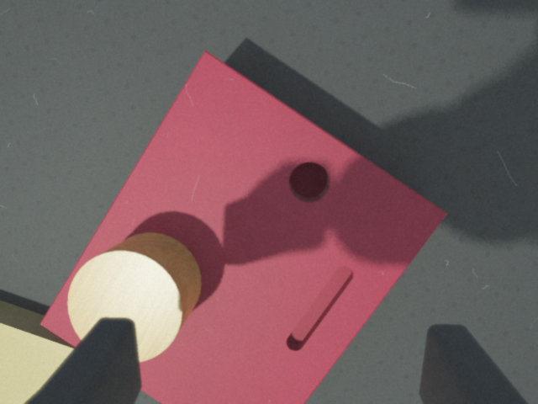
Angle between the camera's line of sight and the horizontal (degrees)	81°
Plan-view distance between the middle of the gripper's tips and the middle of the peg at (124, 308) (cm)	5 cm
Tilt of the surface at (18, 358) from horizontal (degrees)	0°
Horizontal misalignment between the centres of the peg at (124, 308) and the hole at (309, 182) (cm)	7 cm
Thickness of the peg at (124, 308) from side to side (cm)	3 cm
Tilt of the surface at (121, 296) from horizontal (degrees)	0°
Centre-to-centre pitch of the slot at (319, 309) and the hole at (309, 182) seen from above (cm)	4 cm
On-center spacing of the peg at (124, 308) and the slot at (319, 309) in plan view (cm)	6 cm
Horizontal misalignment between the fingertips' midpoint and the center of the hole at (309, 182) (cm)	4 cm
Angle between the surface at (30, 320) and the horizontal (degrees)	90°
